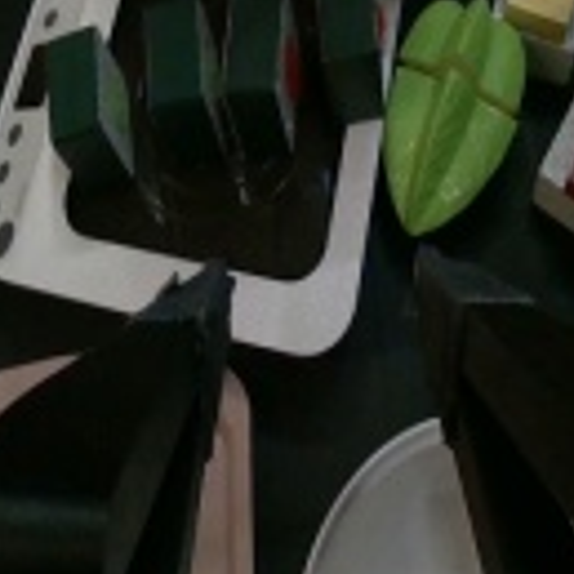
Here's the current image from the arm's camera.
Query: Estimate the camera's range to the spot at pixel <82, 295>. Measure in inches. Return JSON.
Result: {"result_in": 10.5}
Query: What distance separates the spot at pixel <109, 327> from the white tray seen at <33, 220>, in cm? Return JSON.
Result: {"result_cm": 4.5}
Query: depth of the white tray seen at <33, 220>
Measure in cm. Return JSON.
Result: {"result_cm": 27.6}
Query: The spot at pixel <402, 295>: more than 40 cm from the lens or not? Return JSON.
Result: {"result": false}
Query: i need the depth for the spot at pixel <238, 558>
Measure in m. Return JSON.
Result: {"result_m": 0.252}
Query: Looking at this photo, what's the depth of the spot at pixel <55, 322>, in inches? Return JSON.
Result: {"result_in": 11.6}
